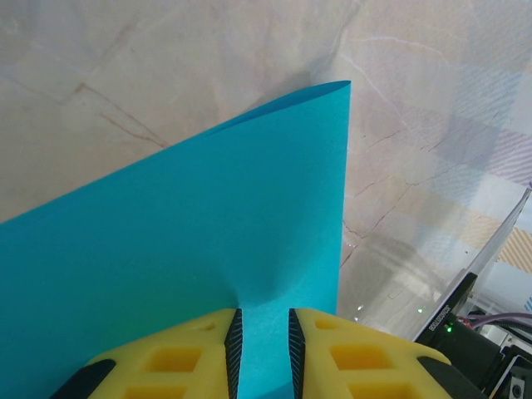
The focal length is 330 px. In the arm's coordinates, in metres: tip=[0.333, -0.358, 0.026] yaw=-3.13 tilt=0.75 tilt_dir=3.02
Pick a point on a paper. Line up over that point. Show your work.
Paper: pixel (226, 219)
Going straight down, the gripper lands at: (254, 315)
Gap right in the picture ≈ -0.008 m
Gap up in the picture ≈ 0.038 m
Picture right, in the arm's axes = (cos(yaw), sin(yaw)) = (cos(-3.13), sin(-3.13)) = (-1.000, -0.012)
Picture up, in the arm's axes = (-sin(yaw), cos(yaw)) = (0.012, -1.000)
Move = gap right × picture right + gap up × picture up = -0.008 × (-1.000, -0.012) + 0.038 × (0.012, -1.000) = (0.008, -0.038) m
Goal = tip + move = (0.333, -0.358) + (0.008, -0.038) = (0.341, -0.396) m
Distance to move = √(0.008² + (-0.038)²) = 0.039 m
Lined up before moving (within 0.02 m)? 0.039 ≥ 0.02, so no
